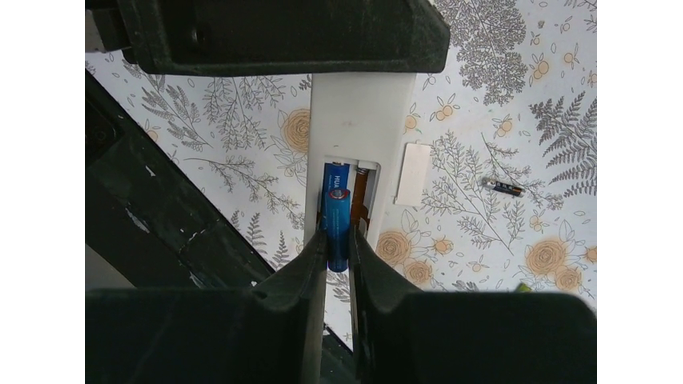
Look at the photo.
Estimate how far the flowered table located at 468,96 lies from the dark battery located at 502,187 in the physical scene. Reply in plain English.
Somewhere around 0.093m.
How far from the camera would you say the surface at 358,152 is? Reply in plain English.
I'd estimate 0.120m.
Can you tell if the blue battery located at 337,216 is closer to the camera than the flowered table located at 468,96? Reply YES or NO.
YES
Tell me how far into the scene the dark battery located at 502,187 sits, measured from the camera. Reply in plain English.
Depth: 0.305m.
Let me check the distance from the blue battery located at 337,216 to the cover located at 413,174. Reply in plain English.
Somewhere around 0.188m.
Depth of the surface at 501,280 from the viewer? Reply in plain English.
It's roughly 0.343m from the lens.
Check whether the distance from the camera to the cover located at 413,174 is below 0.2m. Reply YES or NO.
NO
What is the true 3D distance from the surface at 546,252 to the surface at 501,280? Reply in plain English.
About 0.057m, straight-line.
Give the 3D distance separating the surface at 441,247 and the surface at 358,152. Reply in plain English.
Roughly 0.242m in a straight line.
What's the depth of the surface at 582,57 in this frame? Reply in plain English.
It's 0.287m away.
